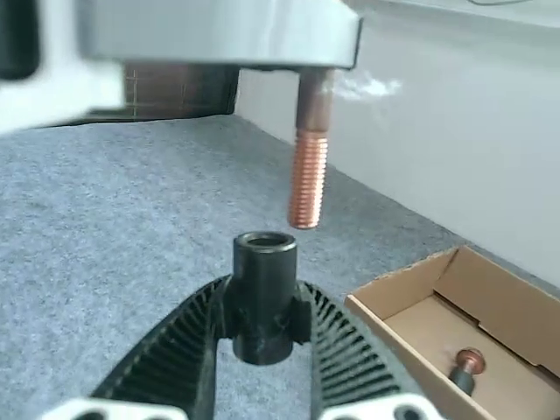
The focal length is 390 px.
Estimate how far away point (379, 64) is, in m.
0.54
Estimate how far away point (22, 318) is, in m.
0.27
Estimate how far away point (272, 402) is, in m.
0.25
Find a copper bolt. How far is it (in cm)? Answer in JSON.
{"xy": [469, 359], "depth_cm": 28.4}
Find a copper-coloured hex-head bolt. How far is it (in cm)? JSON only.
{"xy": [316, 80], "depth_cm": 11.0}
